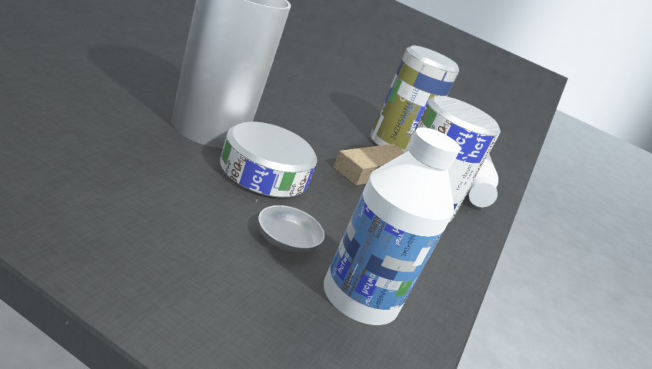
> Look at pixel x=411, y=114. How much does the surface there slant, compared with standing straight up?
0 deg
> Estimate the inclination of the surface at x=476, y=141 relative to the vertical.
0 deg
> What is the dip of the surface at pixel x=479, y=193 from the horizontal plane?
90 deg
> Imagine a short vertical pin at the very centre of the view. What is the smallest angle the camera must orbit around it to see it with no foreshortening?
27 deg
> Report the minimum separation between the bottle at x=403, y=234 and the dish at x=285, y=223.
1.9 cm
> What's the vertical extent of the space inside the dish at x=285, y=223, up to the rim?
1.0 cm
